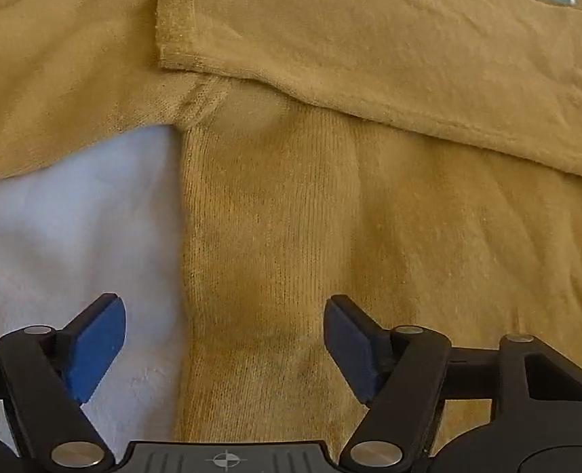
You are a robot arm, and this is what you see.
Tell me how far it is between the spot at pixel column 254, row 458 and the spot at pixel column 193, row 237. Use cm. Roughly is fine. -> Approximately 11 cm
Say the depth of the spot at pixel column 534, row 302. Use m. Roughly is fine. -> Approximately 0.18 m
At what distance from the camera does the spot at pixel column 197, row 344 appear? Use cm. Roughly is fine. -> Approximately 16 cm
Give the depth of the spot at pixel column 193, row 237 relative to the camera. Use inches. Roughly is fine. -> Approximately 7 in
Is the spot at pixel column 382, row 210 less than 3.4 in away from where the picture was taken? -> No
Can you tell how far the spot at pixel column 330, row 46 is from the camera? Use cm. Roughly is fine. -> Approximately 20 cm
